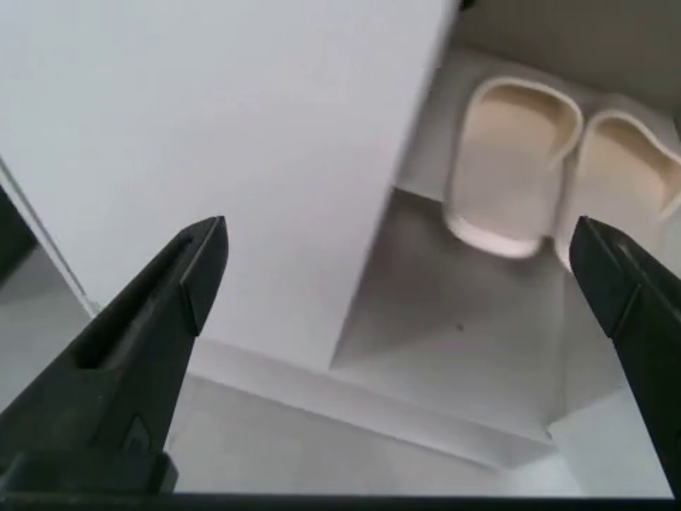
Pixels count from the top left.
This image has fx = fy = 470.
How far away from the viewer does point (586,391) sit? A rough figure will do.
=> around 0.45 m
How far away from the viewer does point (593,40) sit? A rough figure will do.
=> around 0.40 m
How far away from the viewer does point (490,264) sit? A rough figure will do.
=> around 0.55 m
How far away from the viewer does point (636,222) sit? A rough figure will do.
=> around 0.32 m
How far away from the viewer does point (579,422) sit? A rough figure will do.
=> around 0.42 m
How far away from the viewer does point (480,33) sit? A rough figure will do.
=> around 0.42 m
